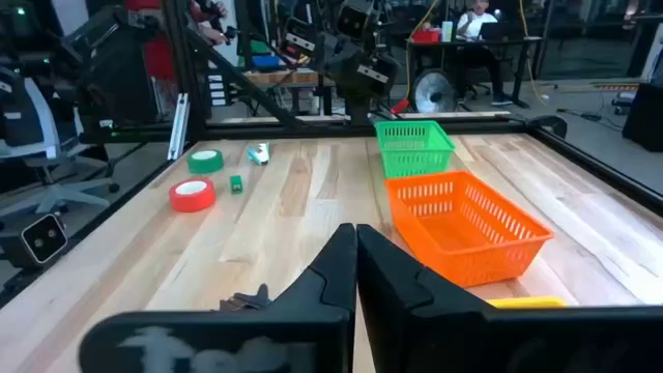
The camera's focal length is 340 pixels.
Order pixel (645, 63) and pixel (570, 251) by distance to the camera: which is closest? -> Pixel (570, 251).
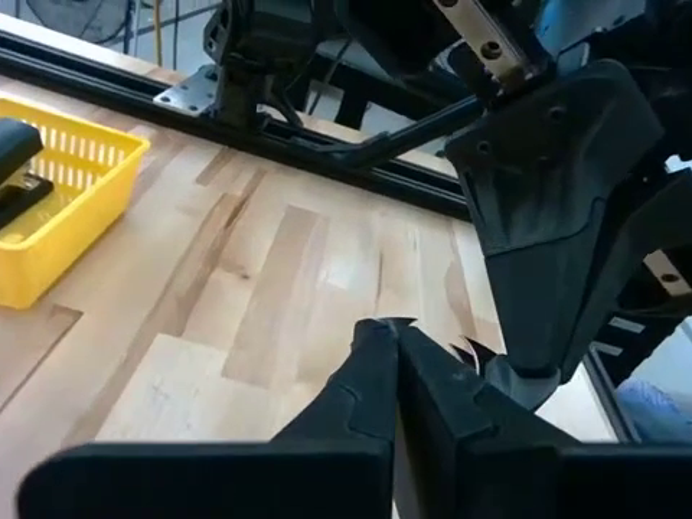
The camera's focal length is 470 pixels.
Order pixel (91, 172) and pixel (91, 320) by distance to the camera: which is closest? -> Pixel (91, 320).
